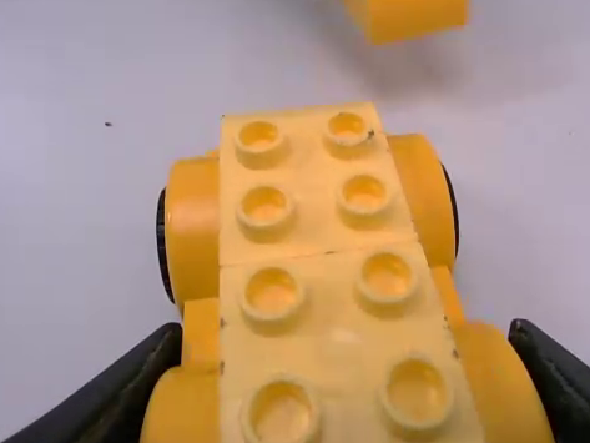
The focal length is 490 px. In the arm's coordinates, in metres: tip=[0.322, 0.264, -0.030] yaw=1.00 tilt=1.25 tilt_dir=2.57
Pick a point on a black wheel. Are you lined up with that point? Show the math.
Black wheel: at (160, 209)
Where the gripper would land if lowered straight down: (349, 349)
Error right in the image ≈ -0.038 m
Error up in the image ≈ 0.022 m
Image right, in the arm's axes = (cos(yaw), sin(yaw)) = (cos(1.00), sin(1.00)) = (0.540, 0.841)
Image up, in the arm's axes = (-sin(yaw), cos(yaw)) = (-0.841, 0.540)
Move = error right × image right + error up × image up = -0.038 × (0.540, 0.841) + 0.022 × (-0.841, 0.540) = (-0.039, -0.020) m
New position = tip + move = (0.322, 0.264) + (-0.039, -0.020) = (0.283, 0.244) m
Distance to move = √((-0.039)² + (-0.020)²) = 0.044 m
Lined up (within 0.02 m)? 0.044 ≥ 0.02, so no
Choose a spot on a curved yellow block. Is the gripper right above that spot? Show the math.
Curved yellow block: at (512, 413)
Where the gripper would land if lowered straight down: (349, 349)
Error right in the image ≈ 0.023 m
Error up in the image ≈ -0.019 m
Image right, in the arm's axes = (cos(yaw), sin(yaw)) = (cos(1.00), sin(1.00)) = (0.540, 0.841)
Image up, in the arm's axes = (-sin(yaw), cos(yaw)) = (-0.841, 0.540)
Move = error right × image right + error up × image up = 0.023 × (0.540, 0.841) + (-0.019) × (-0.841, 0.540) = (0.028, 0.009) m
New position = tip + move = (0.322, 0.264) + (0.028, 0.009) = (0.350, 0.273) m
Distance to move = √(0.028² + 0.009²) = 0.029 m
Lined up (within 0.02 m)? 0.029 ≥ 0.02, so no
